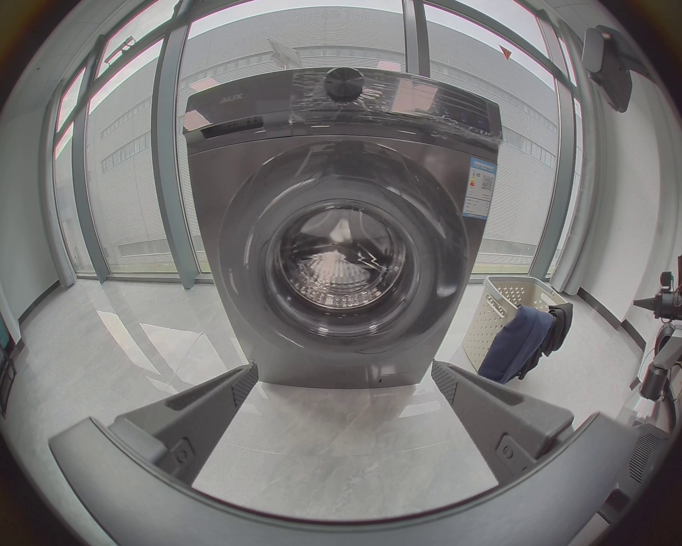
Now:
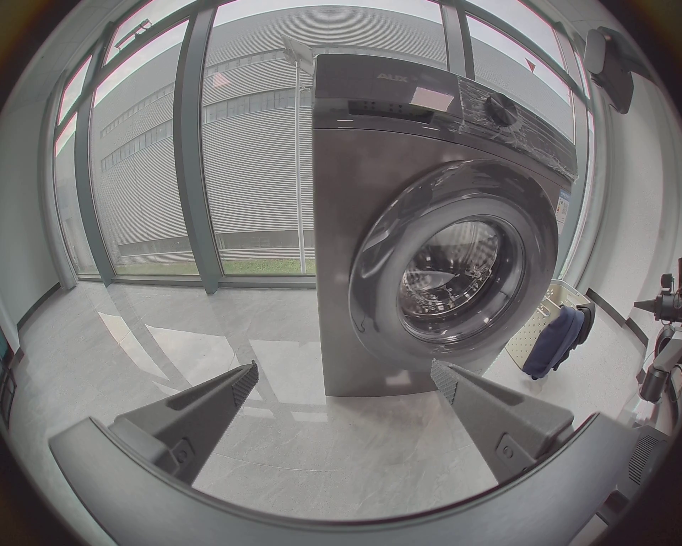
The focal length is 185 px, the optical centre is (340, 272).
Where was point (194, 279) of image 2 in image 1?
[175, 276]
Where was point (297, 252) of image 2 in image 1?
hidden
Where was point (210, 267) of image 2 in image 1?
[186, 265]
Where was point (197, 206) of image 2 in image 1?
[173, 210]
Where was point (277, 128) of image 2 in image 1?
hidden
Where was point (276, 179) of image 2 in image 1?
hidden
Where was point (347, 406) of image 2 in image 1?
[276, 393]
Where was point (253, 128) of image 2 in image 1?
hidden
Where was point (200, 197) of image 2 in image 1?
[177, 202]
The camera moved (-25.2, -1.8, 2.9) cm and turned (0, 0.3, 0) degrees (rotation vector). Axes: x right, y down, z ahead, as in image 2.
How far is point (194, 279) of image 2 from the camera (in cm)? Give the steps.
In image 1: (175, 276)
Lens distortion: too large to triangulate
Depth: about 112.2 cm
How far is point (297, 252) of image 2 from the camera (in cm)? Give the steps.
In image 1: hidden, so can't triangulate
Depth: about 112.7 cm
